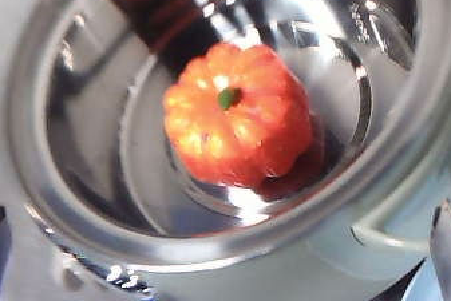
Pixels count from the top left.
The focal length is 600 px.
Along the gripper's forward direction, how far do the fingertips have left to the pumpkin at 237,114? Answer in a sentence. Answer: The fingertips would draw level with the pumpkin at 237,114 after a forward move of 16.6 centimetres.
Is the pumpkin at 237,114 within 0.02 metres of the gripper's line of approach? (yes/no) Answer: no
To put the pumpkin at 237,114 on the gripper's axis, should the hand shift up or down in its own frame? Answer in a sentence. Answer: For pointing at the pumpkin at 237,114, the required vertical shift in gripper coordinates is down.
